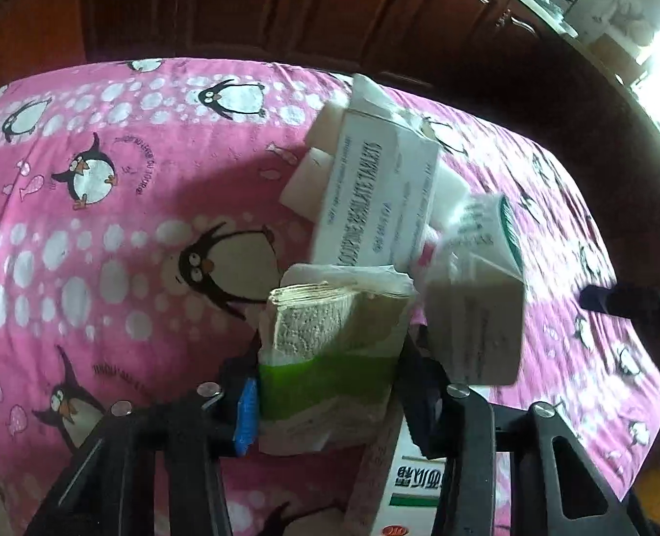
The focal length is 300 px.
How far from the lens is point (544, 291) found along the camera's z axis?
0.715 ft

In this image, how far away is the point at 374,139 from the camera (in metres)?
0.106

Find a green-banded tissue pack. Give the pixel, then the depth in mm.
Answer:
(332, 358), 95 mm

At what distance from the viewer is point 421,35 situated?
0.913 metres

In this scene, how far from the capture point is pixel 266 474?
0.360 feet

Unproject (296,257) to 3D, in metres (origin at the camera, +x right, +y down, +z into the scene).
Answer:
(-0.018, -0.006, 0.159)

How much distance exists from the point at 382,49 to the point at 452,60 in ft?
1.113

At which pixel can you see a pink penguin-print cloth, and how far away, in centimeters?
(91, 245), 12.3 centimeters

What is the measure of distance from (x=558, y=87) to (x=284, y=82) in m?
1.499

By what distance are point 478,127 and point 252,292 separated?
0.319m

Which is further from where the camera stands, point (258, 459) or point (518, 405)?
point (518, 405)

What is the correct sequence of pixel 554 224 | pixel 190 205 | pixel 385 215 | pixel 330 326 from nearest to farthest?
pixel 330 326, pixel 385 215, pixel 190 205, pixel 554 224

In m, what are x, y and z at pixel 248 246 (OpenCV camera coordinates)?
(-0.042, -0.011, 0.153)

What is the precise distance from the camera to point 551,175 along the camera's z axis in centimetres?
32.1

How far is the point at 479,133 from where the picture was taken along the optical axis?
0.960 feet

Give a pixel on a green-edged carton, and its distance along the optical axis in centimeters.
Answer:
(479, 304), 8.2 centimeters

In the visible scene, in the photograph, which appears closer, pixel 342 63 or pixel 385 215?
pixel 385 215

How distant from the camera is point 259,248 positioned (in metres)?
0.154

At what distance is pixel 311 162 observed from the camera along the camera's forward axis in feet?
0.440
